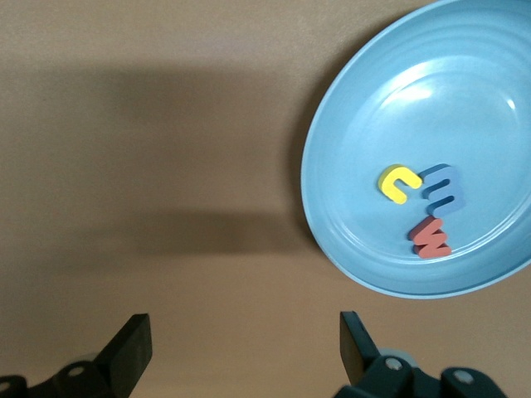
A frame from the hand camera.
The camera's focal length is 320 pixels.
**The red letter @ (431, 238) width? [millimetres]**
24 mm

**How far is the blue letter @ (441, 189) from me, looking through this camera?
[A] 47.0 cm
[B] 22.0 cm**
B

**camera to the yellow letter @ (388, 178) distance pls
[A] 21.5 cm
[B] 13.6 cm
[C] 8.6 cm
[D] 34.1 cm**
A

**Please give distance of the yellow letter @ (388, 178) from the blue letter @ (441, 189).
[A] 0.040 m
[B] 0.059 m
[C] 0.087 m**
A

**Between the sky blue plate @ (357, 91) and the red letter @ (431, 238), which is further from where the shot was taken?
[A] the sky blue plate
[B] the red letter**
B

